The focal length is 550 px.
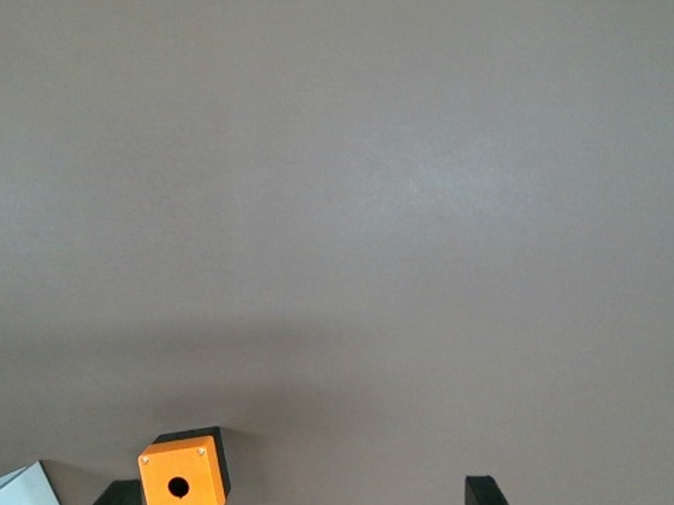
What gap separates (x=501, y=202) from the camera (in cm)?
59.3

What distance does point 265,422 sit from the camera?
1.980 ft

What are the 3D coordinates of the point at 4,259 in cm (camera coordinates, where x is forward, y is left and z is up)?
(60.3, 36.7, -0.8)

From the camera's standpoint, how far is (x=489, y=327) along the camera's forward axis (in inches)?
23.49

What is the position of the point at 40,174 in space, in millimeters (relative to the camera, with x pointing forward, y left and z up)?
(601, 323, 84)

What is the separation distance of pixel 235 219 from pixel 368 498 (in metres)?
0.35

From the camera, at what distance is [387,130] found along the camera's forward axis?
594 millimetres

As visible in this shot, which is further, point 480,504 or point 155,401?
point 155,401

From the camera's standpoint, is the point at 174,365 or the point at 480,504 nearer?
the point at 480,504

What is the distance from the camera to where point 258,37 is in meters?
0.59

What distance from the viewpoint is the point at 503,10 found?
0.59 metres

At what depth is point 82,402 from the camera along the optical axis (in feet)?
1.99

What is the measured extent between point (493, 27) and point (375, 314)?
32.9cm

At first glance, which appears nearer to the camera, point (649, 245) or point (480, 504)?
point (480, 504)

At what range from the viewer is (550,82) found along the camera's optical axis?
58.9 cm

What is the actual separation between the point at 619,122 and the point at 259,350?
1.506 ft

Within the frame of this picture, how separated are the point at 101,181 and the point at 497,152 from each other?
16.90 inches

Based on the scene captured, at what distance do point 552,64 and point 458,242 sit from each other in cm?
21.2

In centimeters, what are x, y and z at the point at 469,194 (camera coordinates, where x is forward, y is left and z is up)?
(59.4, -14.2, 6.2)

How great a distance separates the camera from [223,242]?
1.968 feet

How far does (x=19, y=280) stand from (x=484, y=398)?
533mm
